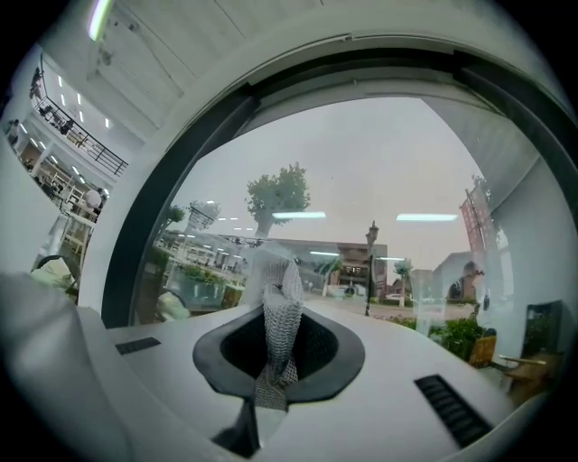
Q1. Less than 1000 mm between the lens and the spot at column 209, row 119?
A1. Yep

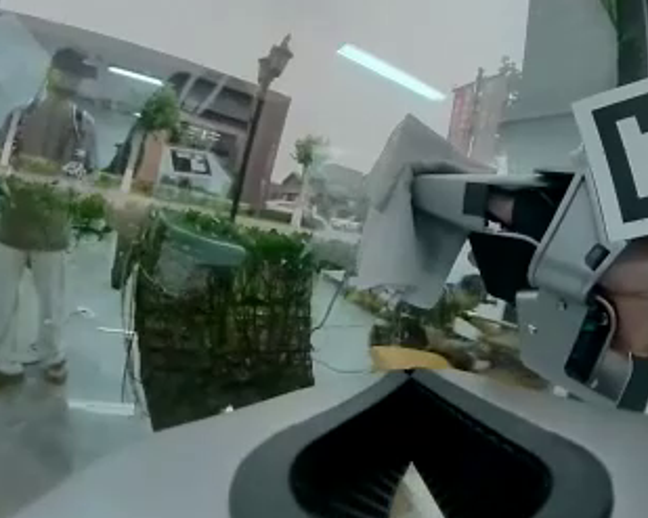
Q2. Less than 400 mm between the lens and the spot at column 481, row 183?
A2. Yep

